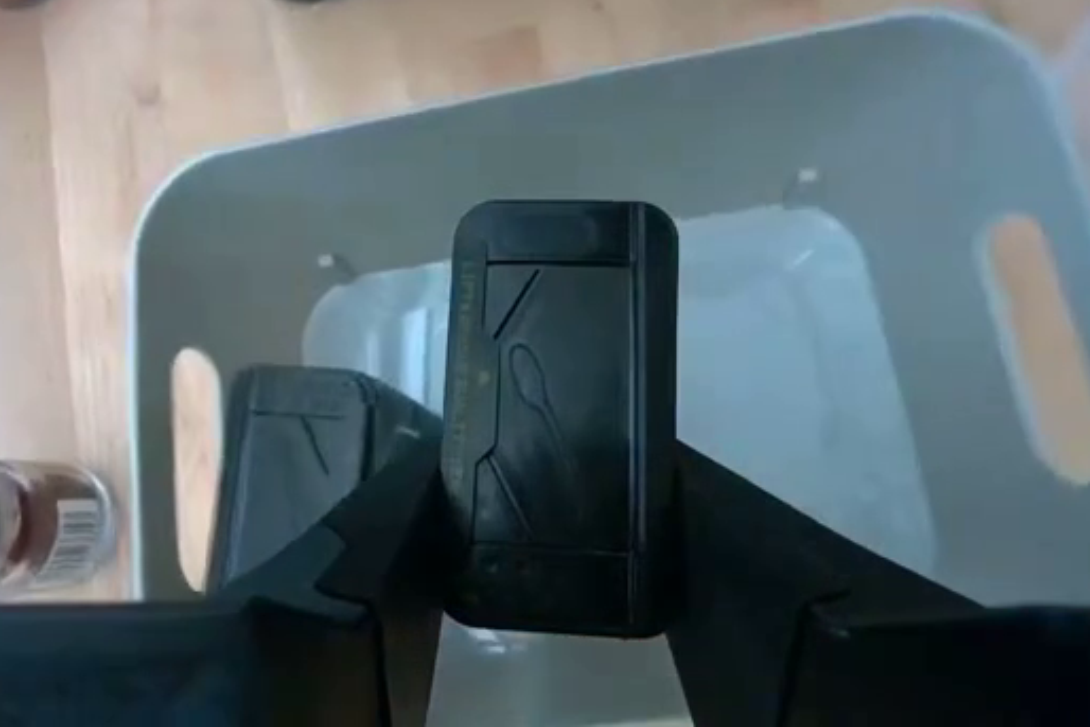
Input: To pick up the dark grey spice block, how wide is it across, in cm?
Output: 3cm
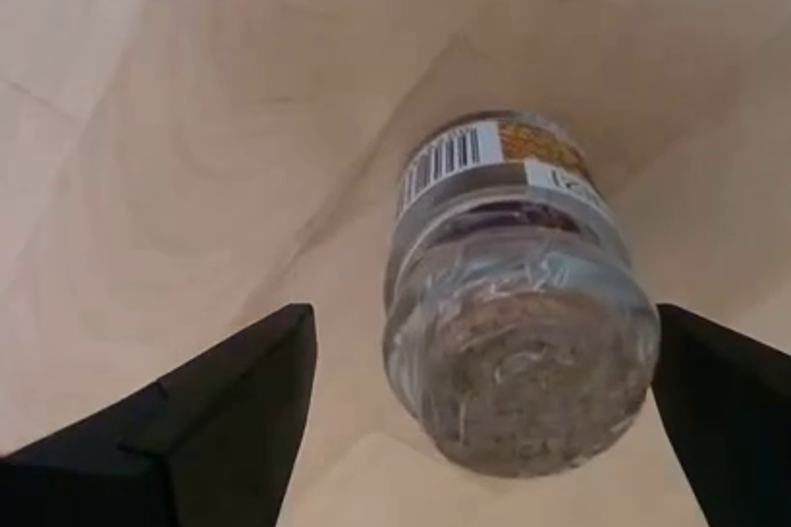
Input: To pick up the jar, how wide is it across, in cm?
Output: 4cm
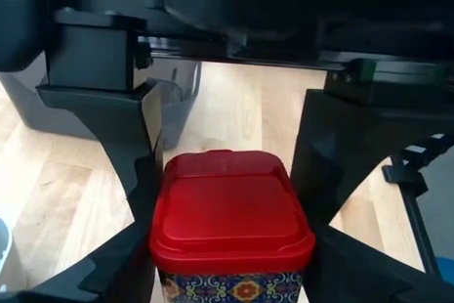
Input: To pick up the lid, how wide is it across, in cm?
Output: 4cm
